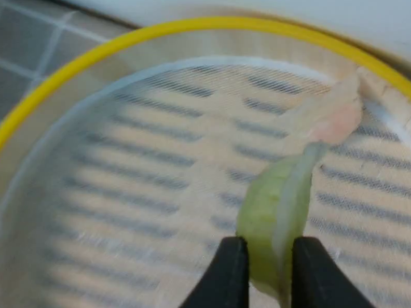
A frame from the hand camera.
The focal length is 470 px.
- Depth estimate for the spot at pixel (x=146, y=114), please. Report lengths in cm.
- 26.4cm
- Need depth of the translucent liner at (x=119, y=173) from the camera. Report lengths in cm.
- 26.1cm
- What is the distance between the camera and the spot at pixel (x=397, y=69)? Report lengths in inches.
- 8.4in
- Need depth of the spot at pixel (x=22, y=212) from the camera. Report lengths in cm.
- 27.2cm
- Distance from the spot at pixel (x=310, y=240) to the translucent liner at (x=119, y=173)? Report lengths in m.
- 0.167m
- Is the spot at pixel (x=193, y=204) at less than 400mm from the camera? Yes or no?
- Yes
